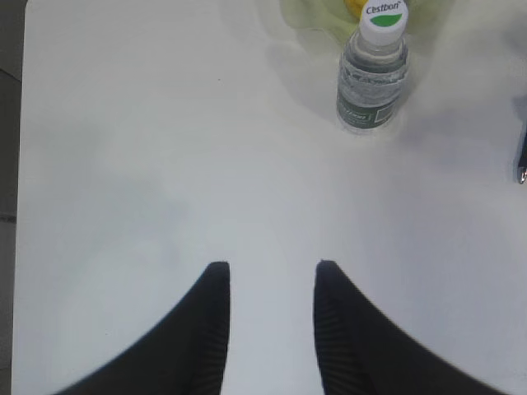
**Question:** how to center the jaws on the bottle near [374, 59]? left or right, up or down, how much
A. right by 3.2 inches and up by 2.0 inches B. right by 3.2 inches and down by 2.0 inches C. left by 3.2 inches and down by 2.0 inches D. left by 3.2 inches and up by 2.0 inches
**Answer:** A

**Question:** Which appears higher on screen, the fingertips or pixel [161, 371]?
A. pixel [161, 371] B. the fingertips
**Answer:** B

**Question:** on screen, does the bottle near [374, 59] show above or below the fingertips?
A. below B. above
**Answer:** B

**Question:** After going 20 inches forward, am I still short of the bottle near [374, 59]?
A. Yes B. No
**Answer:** B

